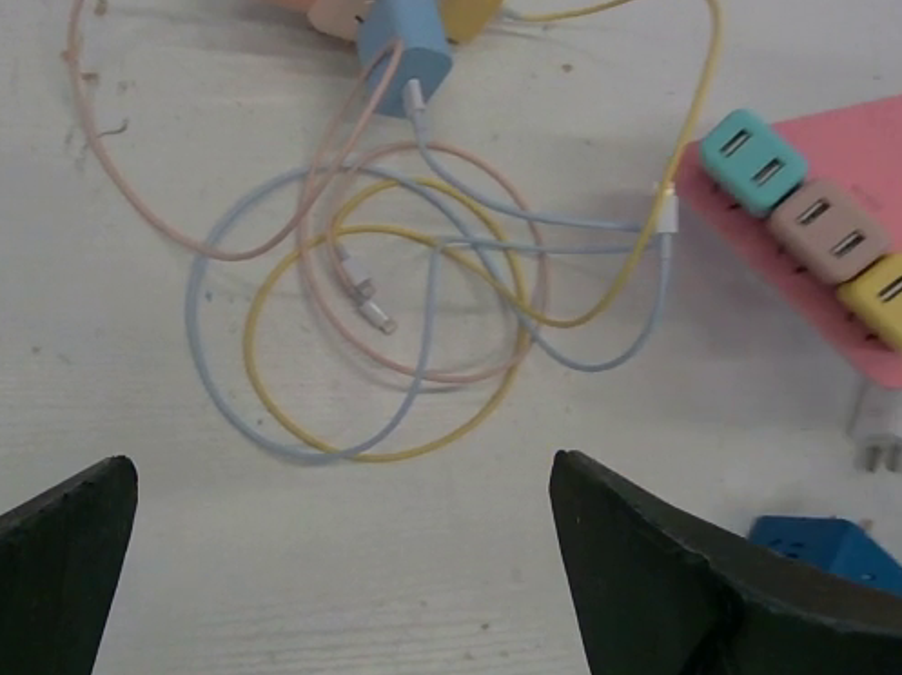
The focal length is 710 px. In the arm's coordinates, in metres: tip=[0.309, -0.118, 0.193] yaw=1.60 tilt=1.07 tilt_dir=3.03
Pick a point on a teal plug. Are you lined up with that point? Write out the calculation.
Teal plug: pixel (745, 155)
Going straight down, the gripper lands at: (257, 481)
Gap right in the picture ≈ 0.187 m
Gap up in the picture ≈ 0.133 m
Picture right, in the arm's axes = (cos(yaw), sin(yaw)) = (cos(1.60), sin(1.60)) = (-0.029, 1.000)
Picture up, in the arm's axes = (-sin(yaw), cos(yaw)) = (-1.000, -0.029)
Move = gap right * picture right + gap up * picture up = 0.187 * (-0.029, 1.000) + 0.133 * (-1.000, -0.029) = (-0.138, 0.183) m
New position = tip + move = (0.309, -0.118) + (-0.138, 0.183) = (0.171, 0.065) m
Length of the move = sqrt((-0.138)^2 + 0.183^2) = 0.229 m
Lined up (within 0.02 m)? 0.229 >= 0.02, so no
